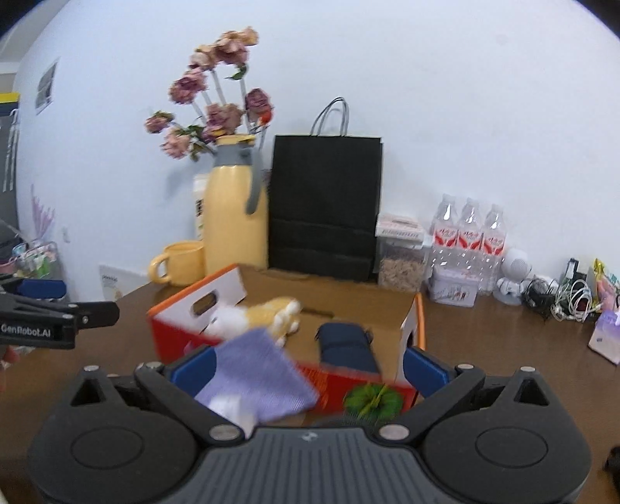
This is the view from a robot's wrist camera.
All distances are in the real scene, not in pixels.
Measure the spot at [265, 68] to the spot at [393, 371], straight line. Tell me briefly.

79.6 cm

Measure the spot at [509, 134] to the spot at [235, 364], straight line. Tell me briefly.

75.5 cm

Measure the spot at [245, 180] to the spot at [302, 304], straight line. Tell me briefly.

25.8 cm

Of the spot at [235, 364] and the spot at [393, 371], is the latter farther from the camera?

yes

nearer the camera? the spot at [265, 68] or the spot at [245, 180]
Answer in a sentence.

It looks like the spot at [245, 180] is nearer.

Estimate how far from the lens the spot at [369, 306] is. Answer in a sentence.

It's about 46.8 cm away.

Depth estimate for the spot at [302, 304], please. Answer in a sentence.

It's 50.7 cm away.

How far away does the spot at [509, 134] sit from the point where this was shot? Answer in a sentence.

That's 51.3 cm.

